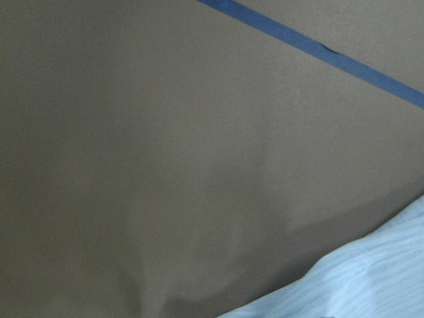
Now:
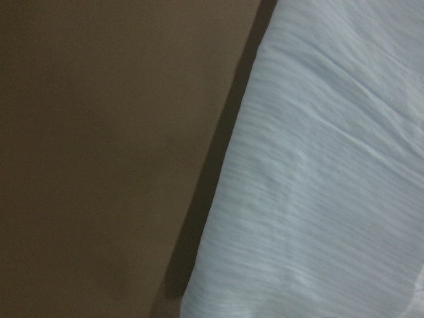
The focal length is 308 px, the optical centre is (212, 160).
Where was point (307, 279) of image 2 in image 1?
out of view
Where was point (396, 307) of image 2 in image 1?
out of view
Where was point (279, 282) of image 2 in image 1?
out of view
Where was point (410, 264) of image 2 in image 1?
out of view
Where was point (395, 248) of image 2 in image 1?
out of view
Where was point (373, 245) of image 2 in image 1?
out of view
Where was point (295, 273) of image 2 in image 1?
out of view
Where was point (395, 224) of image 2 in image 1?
out of view
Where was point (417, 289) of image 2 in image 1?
out of view
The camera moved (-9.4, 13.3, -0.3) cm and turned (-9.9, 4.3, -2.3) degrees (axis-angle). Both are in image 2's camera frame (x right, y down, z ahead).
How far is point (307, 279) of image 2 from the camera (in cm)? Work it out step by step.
In image 1: out of view, so can't triangulate
Depth ≈ 18.3 cm
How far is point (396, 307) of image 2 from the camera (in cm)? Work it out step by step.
In image 1: out of view, so can't triangulate
Depth ≈ 20.3 cm
